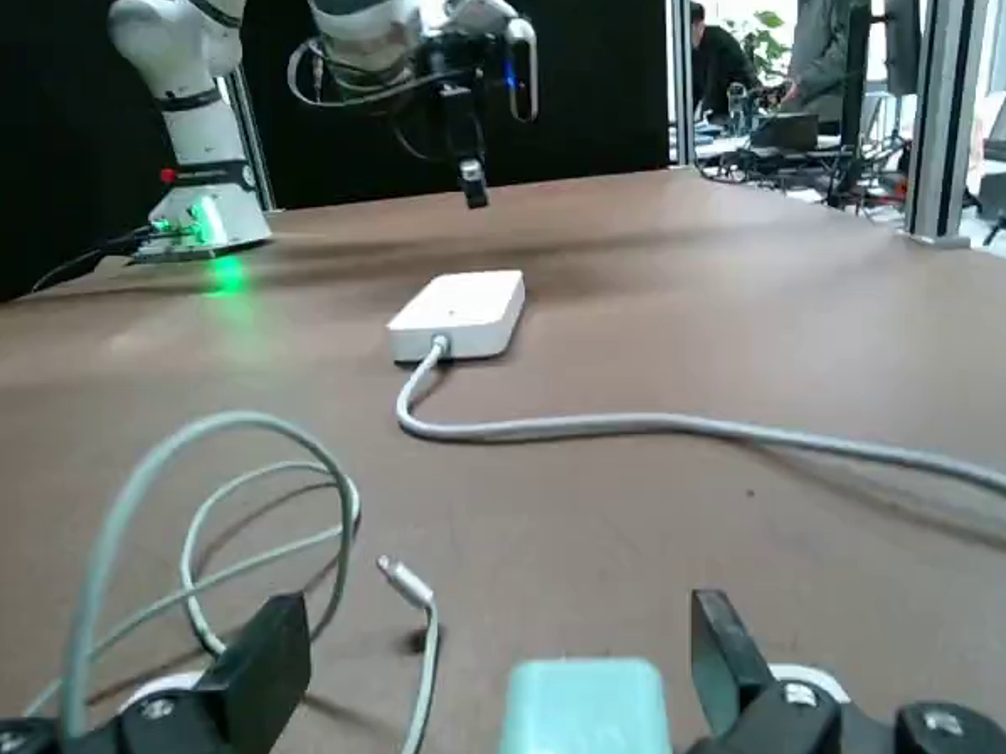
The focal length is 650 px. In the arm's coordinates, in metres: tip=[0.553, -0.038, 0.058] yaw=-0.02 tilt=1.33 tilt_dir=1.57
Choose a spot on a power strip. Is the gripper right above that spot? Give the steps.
Power strip: pixel (473, 308)
Spot straight below the gripper: (517, 689)
Offset right in the picture: about -0.045 m
Offset up in the picture: about 0.368 m
Picture right, in the arm's axes = (cos(yaw), sin(yaw)) = (cos(-0.02), sin(-0.02)) = (1.000, -0.020)
Picture up, in the arm's axes = (-sin(yaw), cos(yaw)) = (0.020, 1.000)
Move = offset right * picture right + offset up * picture up = -0.045 * (1.000, -0.020) + 0.368 * (0.020, 1.000) = (-0.038, 0.369) m
Target = tip + move = (0.553, -0.038) + (-0.038, 0.369) = (0.515, 0.331) m
Length of the move = sqrt((-0.038)^2 + 0.369^2) = 0.371 m
Lined up (within 0.02 m)? 0.371 >= 0.02, so no
